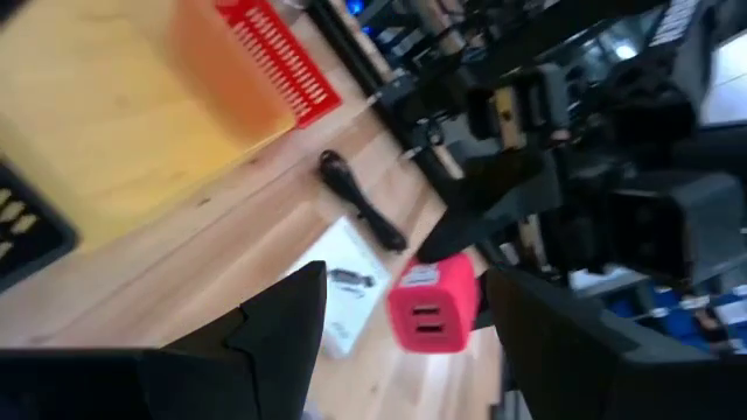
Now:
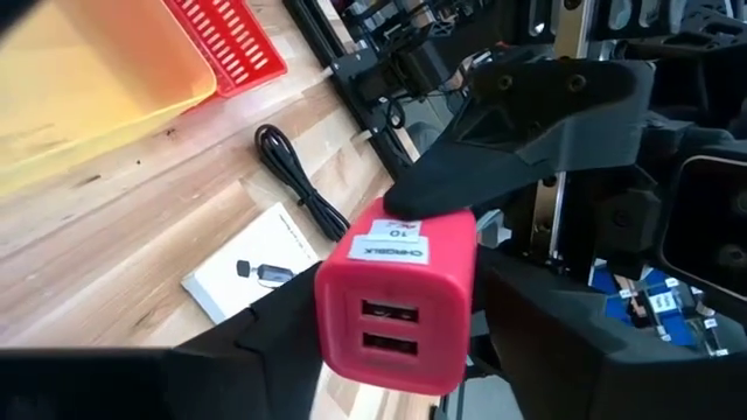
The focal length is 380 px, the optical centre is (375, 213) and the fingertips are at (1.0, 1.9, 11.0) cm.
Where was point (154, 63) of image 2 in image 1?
[244, 108]
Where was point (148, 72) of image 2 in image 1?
[239, 116]
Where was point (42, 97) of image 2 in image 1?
[166, 143]
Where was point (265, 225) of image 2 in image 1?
[334, 236]
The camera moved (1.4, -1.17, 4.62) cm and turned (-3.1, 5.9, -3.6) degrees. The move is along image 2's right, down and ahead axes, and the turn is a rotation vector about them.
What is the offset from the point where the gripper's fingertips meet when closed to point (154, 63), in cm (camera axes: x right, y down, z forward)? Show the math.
In image 1: (244, 108)
Lens distortion: small
Corrected for the turn = (244, 108) rotated by (3.1, -5.9, 3.6) degrees = (204, 71)
Shift in x = 204 - 154 = 50 px
Pixels from centre = 204 - 375 = -171 px
Depth = (focal length * move right - pixels from centre * move ahead) / shift = (380 * 1.4 - (-171) * 4.62) / 50 = (532 - (-790.02)) / 50 = 1322.02 / 50 = 26.4 cm
Right of the camera ≈ -15.6 cm
Down from the camera ≈ -10.6 cm
From the fingertips = (right, down, depth) - fingertips = (-15.6, -10.6, 26.4) - (1.0, 1.9, 11.0) = (-16.6, -12.5, 15.4) cm
Between the fingers? no
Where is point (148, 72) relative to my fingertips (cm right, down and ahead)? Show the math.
In image 1: (239, 116)
Lens distortion: small
Corrected for the turn = (239, 116) rotated by (3.1, -5.9, 3.6) degrees = (198, 79)
Shift in x = 198 - 148 = 50 px
Pixels from centre = 198 - 375 = -177 px
Depth = (focal length * move right - pixels from centre * move ahead) / shift = (380 * 1.4 - (-177) * 4.62) / 50 = (532 - (-817.74)) / 50 = 1349.74 / 50 = 27.0 cm
Right of the camera ≈ -16.4 cm
Down from the camera ≈ -10.2 cm
From the fingertips = (right, down, depth) - fingertips = (-16.4, -10.2, 27.0) - (1.0, 1.9, 11.0) = (-17.4, -12.1, 16.0) cm
Between the fingers? no
